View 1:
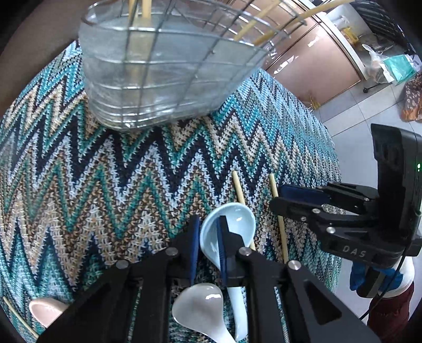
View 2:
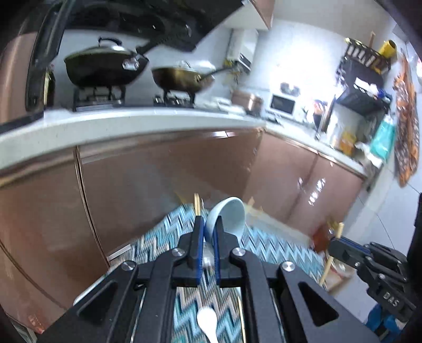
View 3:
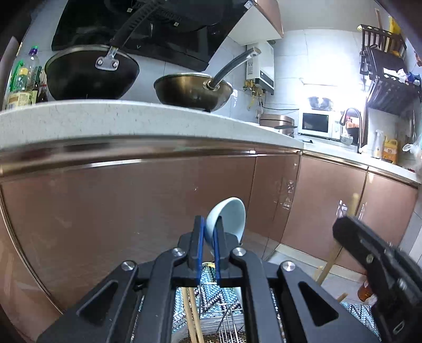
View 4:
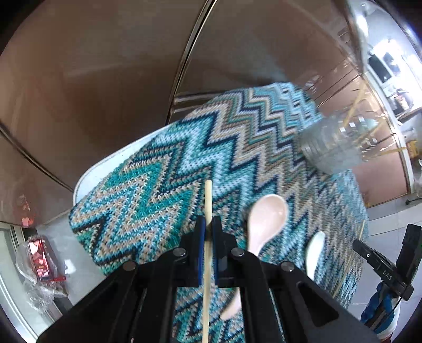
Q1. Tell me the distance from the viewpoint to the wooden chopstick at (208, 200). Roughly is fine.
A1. 5 in.

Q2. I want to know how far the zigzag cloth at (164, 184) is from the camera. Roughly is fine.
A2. 6 in.

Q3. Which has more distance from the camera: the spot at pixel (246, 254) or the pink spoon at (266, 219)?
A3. The pink spoon at (266, 219).

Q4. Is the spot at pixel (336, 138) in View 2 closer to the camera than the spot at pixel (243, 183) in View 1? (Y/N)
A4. N.

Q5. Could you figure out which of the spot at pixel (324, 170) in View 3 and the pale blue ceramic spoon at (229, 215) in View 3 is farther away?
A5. The spot at pixel (324, 170) in View 3.

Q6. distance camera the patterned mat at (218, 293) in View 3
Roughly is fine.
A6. 11 in.

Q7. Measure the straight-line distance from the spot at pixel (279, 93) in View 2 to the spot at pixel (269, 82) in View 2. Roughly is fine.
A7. 7 in.

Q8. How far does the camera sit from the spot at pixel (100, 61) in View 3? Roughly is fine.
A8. 9 in.

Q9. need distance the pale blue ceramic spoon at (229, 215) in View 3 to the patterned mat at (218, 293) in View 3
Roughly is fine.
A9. 10 in.

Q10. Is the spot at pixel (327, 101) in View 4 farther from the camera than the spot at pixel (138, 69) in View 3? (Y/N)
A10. Y.

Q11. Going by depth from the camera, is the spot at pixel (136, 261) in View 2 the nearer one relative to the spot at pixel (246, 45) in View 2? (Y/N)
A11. Y.

